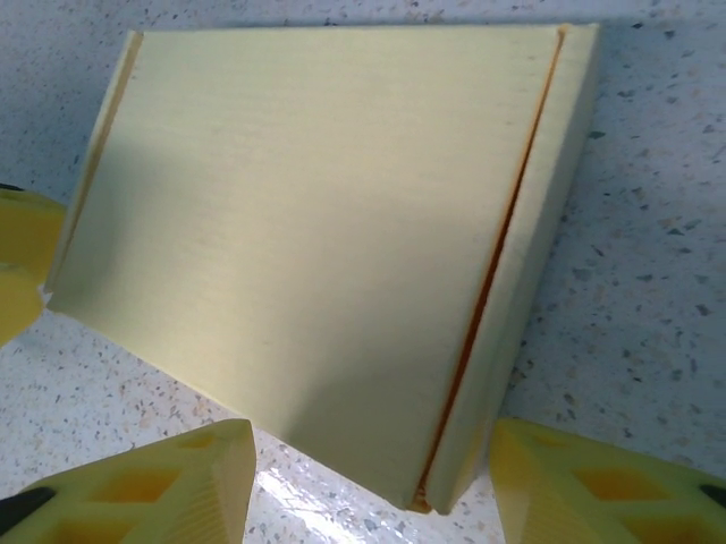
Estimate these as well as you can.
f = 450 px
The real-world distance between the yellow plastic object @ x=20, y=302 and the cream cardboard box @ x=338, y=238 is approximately 8.4 centimeters.
